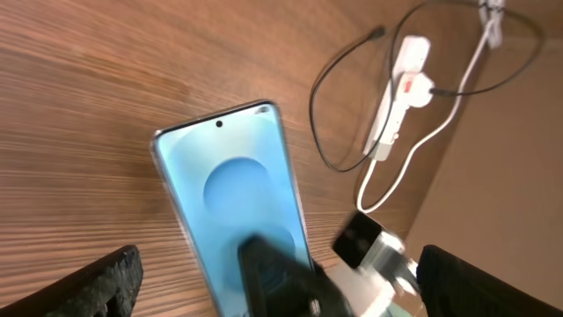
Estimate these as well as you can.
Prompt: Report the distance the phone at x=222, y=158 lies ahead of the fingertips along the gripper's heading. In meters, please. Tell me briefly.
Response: To be level with the phone at x=222, y=158, the gripper must still advance 0.070m.

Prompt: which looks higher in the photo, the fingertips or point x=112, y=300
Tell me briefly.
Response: In the photo, the fingertips appear higher than point x=112, y=300.

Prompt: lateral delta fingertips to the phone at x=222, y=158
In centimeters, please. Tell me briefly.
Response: Taken left-right from the claw, the phone at x=222, y=158 is located 3.2cm left.

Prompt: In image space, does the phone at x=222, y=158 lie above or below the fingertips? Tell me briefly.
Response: In the camera image, the phone at x=222, y=158 is above the fingertips.

